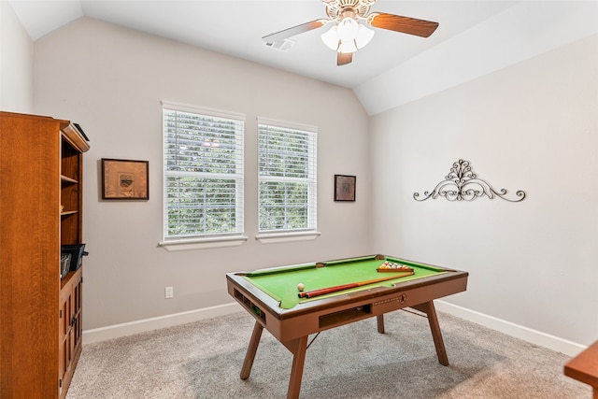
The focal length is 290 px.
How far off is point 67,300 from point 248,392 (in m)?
1.38

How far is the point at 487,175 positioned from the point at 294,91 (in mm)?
2488

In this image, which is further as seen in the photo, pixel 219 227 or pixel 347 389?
pixel 219 227

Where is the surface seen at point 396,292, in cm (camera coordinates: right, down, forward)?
(62, 59, 182)

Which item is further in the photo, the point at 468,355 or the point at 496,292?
the point at 496,292

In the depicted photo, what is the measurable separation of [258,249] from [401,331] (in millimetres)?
1805

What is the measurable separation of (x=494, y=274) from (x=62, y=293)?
3.70m

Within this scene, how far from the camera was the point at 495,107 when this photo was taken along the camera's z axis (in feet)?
9.77

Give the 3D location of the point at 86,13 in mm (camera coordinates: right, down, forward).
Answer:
(-1911, -1672, 2568)

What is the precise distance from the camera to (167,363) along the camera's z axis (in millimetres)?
2297

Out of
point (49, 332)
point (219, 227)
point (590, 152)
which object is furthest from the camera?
point (219, 227)

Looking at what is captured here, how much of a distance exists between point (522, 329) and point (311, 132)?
317cm

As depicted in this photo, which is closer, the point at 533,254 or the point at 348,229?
the point at 533,254

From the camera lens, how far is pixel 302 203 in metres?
3.97

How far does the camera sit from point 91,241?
265 cm

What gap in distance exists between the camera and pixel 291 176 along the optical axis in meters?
3.85

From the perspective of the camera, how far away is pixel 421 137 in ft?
12.2

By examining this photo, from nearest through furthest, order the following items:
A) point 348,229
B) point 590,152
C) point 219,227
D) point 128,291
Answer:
point 590,152 → point 128,291 → point 219,227 → point 348,229

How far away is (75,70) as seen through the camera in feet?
8.47

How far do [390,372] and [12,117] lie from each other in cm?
291

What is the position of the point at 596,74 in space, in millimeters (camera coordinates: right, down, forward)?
(2411, -1014, 2314)

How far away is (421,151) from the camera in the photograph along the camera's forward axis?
12.2 feet

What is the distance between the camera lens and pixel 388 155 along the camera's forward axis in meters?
4.21
